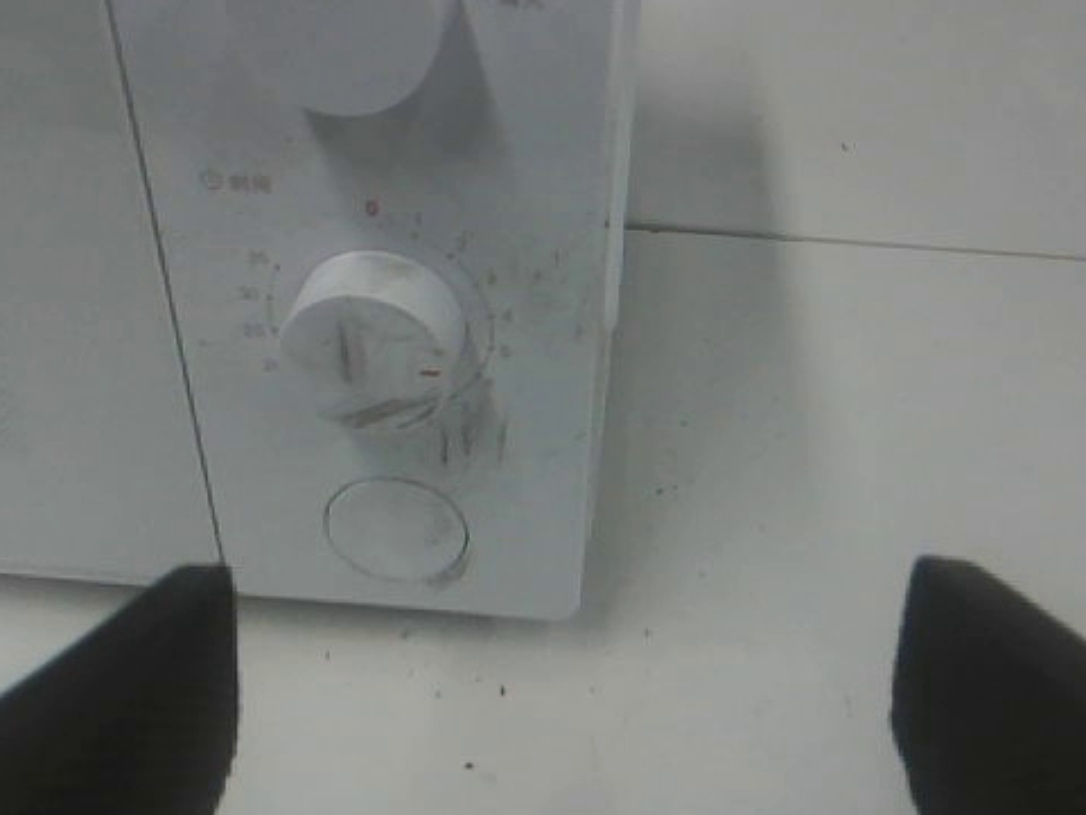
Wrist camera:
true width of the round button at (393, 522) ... 37 millimetres
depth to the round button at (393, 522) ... 280 millimetres
